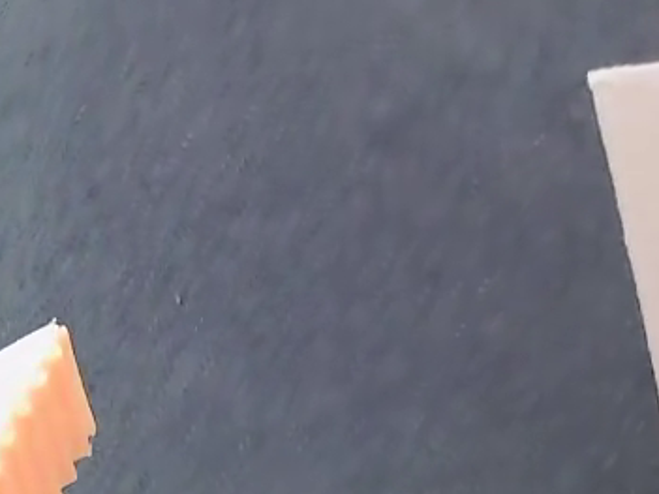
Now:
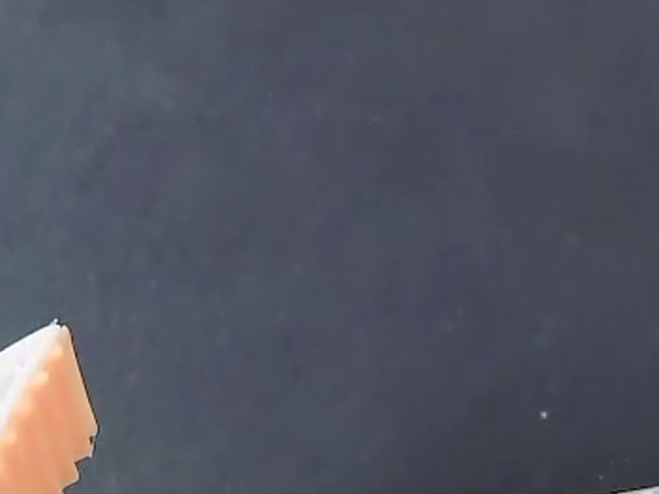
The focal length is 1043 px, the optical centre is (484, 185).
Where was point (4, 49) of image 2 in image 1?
out of view
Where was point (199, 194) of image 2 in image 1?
[538, 175]
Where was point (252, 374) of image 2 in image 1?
[605, 406]
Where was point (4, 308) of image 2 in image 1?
[274, 289]
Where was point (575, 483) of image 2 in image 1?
out of view
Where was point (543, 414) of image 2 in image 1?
out of view
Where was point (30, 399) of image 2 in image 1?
on the gripper
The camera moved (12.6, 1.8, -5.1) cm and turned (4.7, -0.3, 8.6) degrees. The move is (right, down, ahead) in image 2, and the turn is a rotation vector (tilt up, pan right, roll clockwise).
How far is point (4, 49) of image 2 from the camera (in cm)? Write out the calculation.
Match in image 1: out of view, so can't triangulate
Depth ≈ 41.5 cm
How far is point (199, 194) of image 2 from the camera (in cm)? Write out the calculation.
Match in image 1: (538, 175)
Lens distortion: too large to triangulate
Depth ≈ 37.7 cm
